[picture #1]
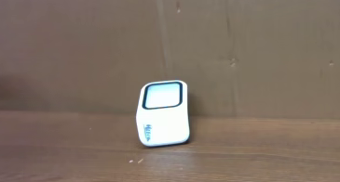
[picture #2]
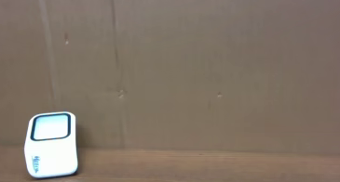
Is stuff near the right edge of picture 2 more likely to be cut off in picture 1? Yes.
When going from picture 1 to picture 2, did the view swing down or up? Up.
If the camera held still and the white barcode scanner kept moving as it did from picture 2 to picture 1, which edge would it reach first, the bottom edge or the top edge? The top edge.
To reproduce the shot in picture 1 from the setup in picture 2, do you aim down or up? Down.
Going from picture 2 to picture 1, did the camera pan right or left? Left.
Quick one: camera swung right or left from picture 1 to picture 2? Right.
